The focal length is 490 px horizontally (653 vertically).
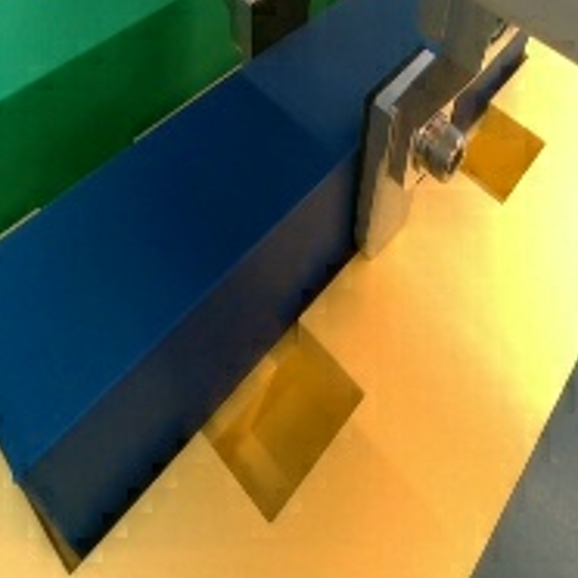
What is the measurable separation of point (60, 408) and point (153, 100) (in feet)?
0.32

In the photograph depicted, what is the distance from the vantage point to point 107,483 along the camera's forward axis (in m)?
0.09

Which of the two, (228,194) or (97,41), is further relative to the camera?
(97,41)

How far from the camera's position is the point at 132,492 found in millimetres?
103

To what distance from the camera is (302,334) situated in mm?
129

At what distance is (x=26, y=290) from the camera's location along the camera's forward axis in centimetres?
9.0

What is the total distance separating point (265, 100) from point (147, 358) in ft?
0.20

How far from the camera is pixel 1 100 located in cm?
12.0

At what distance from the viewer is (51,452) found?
0.08 meters

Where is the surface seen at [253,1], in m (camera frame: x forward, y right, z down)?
(0.124, -0.009, -0.056)

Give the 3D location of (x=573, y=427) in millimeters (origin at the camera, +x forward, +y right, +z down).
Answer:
(176, 103, 38)

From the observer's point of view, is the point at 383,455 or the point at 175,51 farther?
the point at 175,51

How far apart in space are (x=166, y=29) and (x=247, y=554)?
0.11m

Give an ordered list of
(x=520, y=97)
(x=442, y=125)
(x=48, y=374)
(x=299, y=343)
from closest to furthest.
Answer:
(x=48, y=374) < (x=442, y=125) < (x=299, y=343) < (x=520, y=97)

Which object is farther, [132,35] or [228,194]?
[132,35]

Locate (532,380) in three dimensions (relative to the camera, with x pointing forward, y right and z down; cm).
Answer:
(12.4, 6.2, 1.8)

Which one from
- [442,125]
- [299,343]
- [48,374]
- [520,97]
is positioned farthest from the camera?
[520,97]

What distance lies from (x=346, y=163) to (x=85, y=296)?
61 mm

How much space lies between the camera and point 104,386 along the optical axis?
0.266ft

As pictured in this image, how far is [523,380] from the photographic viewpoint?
0.405 ft

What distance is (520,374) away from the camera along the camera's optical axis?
0.12 meters

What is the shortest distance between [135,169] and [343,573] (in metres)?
0.08

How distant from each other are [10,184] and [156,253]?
64 millimetres
